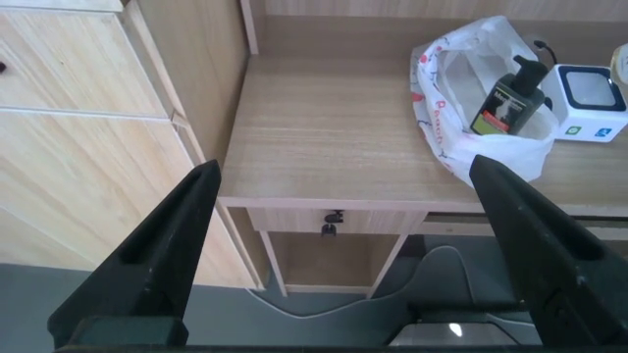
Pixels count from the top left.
distance from camera to pixel (453, 215)?

54.9 cm

For the log: distance between pixel (453, 215) and pixel (80, 45)?

55.3 cm

Can you estimate how far pixel (374, 27) is from pixel (393, 142)?

32.8 cm

